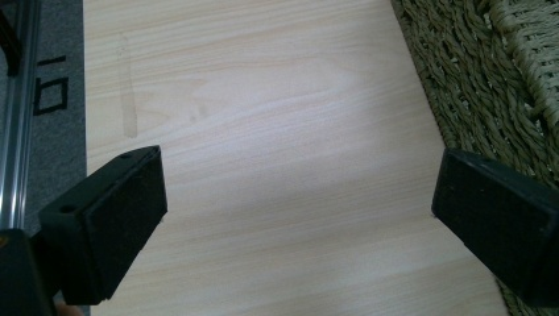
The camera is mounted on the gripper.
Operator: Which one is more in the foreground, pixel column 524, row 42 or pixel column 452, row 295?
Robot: Pixel column 524, row 42.
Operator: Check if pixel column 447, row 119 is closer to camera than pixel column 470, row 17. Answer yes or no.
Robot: No.
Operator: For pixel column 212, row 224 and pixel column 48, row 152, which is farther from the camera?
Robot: Pixel column 48, row 152.
